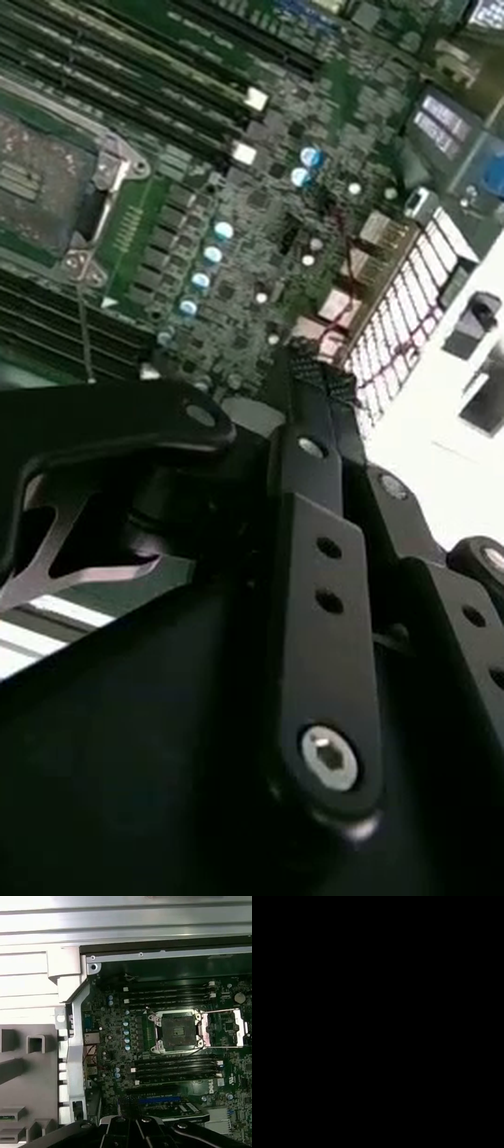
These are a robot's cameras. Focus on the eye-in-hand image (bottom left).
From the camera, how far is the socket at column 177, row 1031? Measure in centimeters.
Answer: about 36.7 centimeters
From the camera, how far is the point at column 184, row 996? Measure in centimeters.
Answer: about 37.0 centimeters
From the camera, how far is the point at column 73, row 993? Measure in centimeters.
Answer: about 21.4 centimeters
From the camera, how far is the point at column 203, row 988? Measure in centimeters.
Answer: about 37.2 centimeters
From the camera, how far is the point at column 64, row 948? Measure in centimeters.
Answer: about 21.0 centimeters
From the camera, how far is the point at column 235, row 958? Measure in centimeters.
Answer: about 26.3 centimeters
